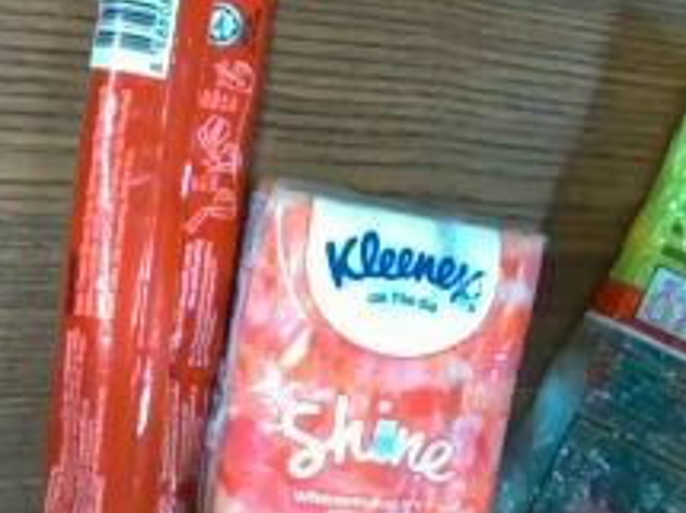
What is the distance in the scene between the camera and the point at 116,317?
0.603 ft

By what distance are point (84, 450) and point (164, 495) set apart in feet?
0.05

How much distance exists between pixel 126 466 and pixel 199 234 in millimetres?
42

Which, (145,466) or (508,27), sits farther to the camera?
(508,27)

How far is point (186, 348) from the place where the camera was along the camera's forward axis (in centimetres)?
18.7

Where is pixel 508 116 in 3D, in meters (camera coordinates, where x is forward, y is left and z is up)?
(0.216, -0.035, 0.030)

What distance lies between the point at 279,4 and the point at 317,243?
0.05 meters

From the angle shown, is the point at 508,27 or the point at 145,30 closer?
the point at 145,30

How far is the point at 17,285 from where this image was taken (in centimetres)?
18.9

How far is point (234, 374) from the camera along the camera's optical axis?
7.08 inches

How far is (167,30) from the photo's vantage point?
0.602 feet

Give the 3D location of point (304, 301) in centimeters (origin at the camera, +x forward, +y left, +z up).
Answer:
(17.8, 0.6, -0.7)

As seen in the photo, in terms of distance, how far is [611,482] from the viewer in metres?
0.21

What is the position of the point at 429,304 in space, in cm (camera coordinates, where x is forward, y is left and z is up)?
(18.3, -1.5, -0.8)

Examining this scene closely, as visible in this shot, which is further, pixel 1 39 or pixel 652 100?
pixel 652 100

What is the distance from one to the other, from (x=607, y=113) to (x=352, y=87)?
60mm

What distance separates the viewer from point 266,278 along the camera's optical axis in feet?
0.58

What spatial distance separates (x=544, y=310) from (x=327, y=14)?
0.08 metres

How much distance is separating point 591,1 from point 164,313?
0.369 ft

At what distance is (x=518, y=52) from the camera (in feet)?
0.71

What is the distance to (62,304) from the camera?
0.618 feet
